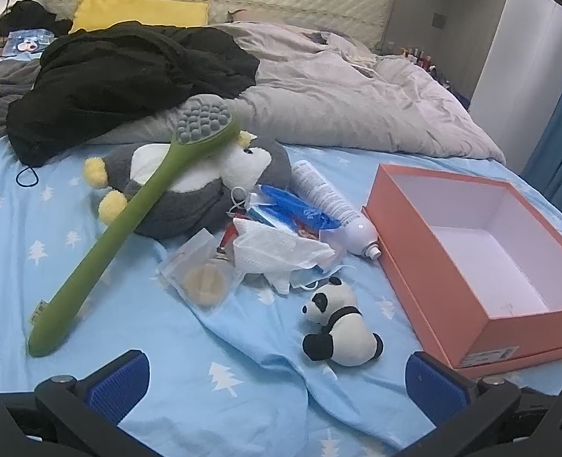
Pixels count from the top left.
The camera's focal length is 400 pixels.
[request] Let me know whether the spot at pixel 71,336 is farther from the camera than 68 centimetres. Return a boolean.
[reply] False
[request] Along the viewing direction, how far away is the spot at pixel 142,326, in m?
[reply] Approximately 0.437 metres
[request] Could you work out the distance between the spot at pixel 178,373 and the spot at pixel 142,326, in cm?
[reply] Approximately 7.7 centimetres
